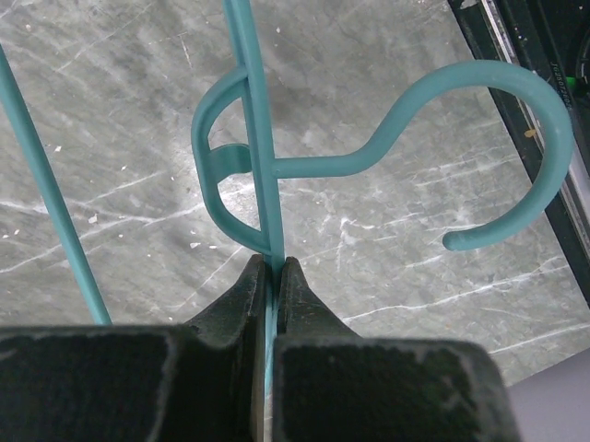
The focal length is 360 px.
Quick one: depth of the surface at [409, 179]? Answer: 9 inches
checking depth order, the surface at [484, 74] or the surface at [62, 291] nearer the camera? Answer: the surface at [484, 74]
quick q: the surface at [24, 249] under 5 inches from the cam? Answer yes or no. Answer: no
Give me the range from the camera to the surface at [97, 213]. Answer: 9 inches
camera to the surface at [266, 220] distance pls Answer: 5 inches
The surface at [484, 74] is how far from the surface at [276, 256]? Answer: 3 inches
